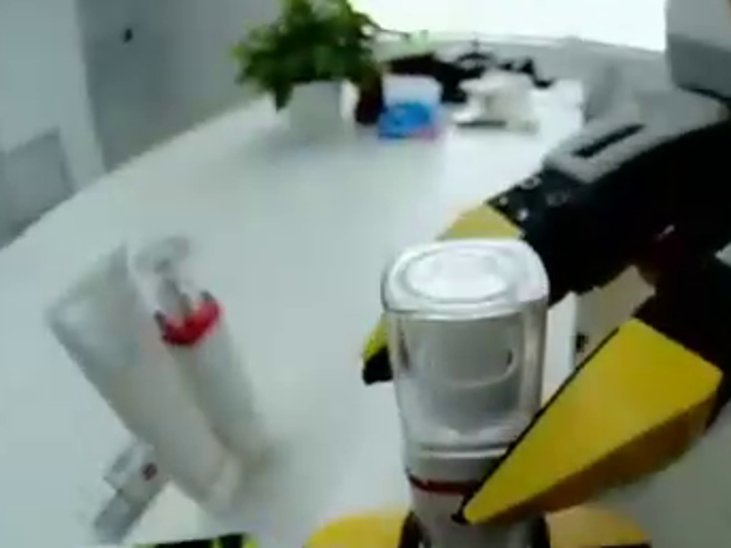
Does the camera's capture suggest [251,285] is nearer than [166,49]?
Yes

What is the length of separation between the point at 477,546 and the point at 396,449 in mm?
229

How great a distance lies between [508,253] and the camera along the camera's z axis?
0.07 meters

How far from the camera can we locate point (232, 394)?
272mm

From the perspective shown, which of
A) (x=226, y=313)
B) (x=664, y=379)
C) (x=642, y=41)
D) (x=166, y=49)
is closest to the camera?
(x=664, y=379)

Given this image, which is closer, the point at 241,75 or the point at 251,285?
the point at 251,285

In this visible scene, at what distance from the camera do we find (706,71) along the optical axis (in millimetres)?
96

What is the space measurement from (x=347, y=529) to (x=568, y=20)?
88.91 inches

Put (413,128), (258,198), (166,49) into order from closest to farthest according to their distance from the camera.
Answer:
1. (258,198)
2. (413,128)
3. (166,49)

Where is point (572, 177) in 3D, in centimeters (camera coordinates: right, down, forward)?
(5.0, -2.5, 10.2)

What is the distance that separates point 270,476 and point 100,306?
176 millimetres

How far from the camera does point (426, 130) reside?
881 mm

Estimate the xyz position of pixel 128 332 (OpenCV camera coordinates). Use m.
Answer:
(-0.122, 0.026, 0.206)

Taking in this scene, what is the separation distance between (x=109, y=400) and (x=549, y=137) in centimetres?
91.5

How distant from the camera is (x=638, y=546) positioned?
2.62 inches

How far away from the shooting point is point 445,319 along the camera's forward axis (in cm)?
6.3

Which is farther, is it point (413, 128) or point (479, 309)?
point (413, 128)

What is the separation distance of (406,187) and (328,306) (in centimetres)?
30.1

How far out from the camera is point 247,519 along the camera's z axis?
0.877ft

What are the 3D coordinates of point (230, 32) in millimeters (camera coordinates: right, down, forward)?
(-852, -1403, 2303)

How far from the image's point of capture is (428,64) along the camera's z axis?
1.12 metres

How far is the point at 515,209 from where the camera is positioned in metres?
0.10

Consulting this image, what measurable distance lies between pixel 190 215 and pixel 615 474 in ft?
2.44
